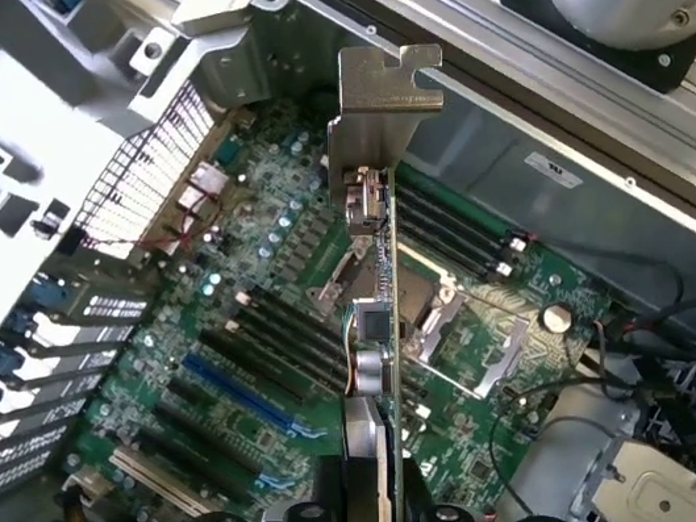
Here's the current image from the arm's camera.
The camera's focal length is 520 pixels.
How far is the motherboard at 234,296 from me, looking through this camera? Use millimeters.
378

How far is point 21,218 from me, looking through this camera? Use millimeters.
373

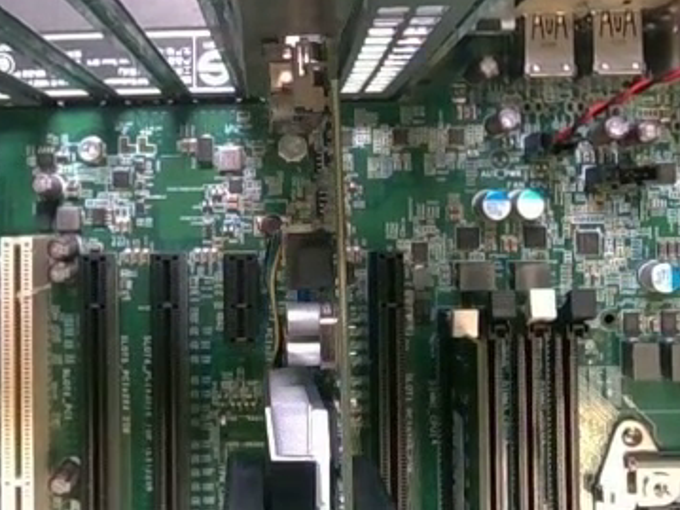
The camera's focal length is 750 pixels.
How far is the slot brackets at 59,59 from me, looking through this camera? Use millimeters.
157

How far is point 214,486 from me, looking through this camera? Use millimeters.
218

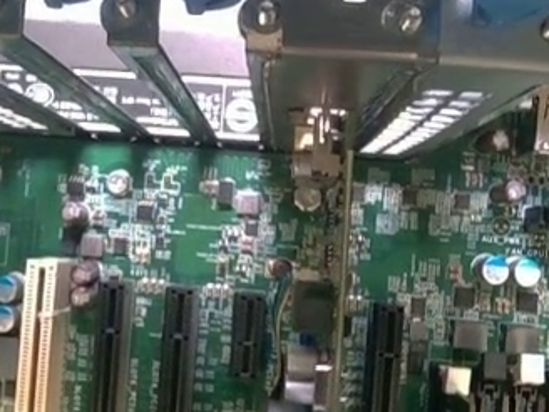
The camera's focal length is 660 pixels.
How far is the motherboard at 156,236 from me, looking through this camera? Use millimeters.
204

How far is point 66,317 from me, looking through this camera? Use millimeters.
198

